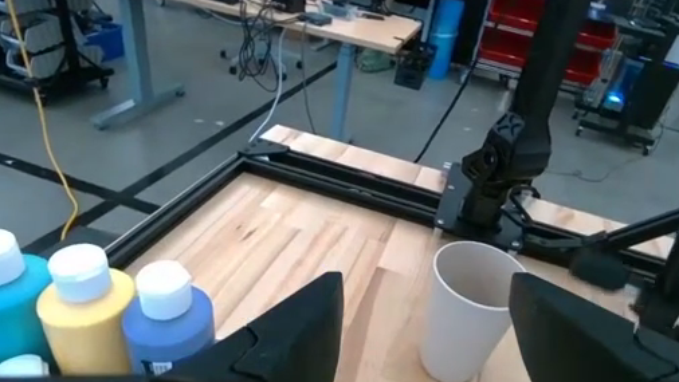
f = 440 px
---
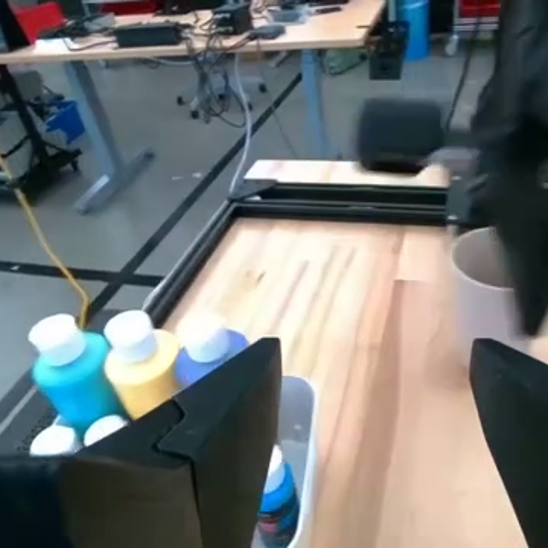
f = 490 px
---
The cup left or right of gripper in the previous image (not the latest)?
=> right
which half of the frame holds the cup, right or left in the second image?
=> right
